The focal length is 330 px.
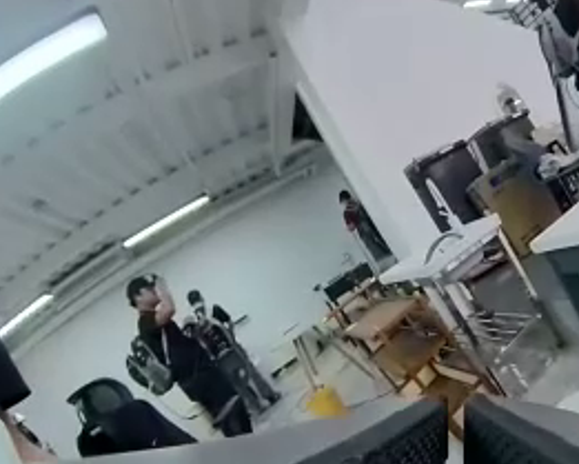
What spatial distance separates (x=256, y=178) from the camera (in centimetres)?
507.3

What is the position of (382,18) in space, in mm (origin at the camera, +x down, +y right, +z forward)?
(-2353, 822, 3306)

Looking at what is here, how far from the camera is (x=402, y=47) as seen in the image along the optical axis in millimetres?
3227

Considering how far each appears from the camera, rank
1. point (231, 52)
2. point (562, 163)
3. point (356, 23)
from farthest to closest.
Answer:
1. point (356, 23)
2. point (231, 52)
3. point (562, 163)

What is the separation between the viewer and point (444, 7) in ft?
11.56

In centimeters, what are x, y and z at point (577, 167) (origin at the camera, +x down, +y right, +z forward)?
(-47.1, 190.2, 168.7)

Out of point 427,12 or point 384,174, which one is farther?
point 427,12

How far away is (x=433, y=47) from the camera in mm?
3284

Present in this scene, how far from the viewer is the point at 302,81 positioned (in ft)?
8.09

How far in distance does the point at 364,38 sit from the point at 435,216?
7.138 feet

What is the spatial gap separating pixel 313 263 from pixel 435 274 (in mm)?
3377

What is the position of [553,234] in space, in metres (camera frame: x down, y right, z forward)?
(0.007, 0.641, 0.659)

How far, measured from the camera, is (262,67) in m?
3.21

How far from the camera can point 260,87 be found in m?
3.54

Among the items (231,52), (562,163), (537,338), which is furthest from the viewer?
(231,52)

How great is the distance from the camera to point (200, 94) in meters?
3.21

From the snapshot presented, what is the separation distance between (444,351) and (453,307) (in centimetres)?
65.7

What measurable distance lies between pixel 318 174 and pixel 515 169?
121.31 inches

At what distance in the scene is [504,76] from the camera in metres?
3.33

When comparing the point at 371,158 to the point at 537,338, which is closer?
the point at 537,338

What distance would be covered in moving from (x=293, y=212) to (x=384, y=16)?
2.77 meters

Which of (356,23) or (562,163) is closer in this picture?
(562,163)

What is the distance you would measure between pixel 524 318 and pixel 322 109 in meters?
1.92
